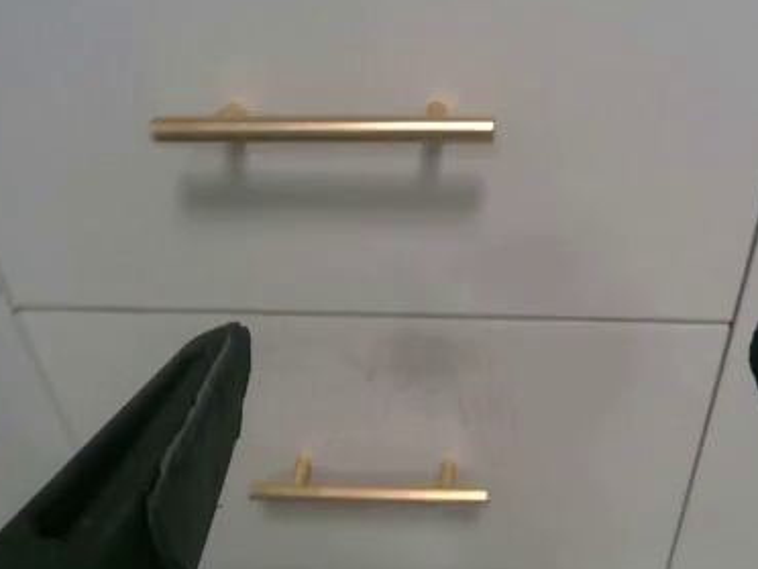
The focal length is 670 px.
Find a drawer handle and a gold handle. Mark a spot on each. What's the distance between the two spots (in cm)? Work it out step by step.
Drawer handle: pixel (235, 125), depth ≈ 27.3 cm
Gold handle: pixel (269, 490), depth ≈ 43.7 cm
Offset in the image plane ≈ 18.7 cm
Depth offset = 43.7 − 27.3 = 16.4 cm
Distance = √(offset in the image plane² + depth offset²) = √(18.7² + 16.4²) = 24.9 cm
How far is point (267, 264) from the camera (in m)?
0.350
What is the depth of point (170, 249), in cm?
34.4
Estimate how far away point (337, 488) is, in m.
0.456
